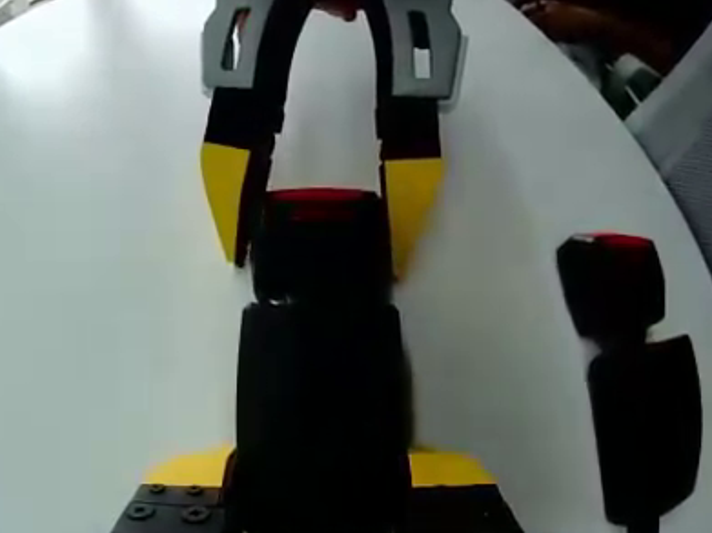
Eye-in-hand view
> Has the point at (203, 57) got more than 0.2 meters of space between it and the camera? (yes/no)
no
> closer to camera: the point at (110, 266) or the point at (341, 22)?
the point at (110, 266)
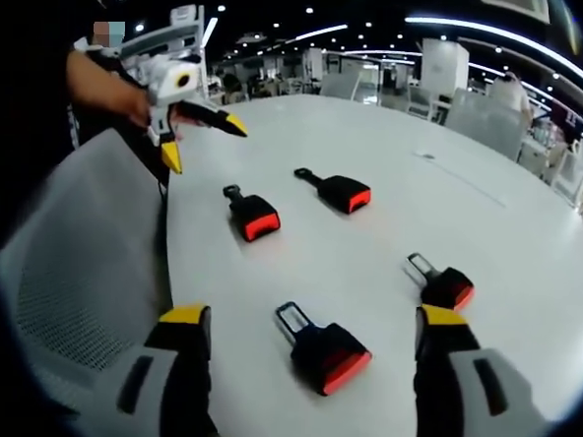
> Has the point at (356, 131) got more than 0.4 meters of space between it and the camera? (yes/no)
yes
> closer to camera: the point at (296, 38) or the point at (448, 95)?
the point at (448, 95)
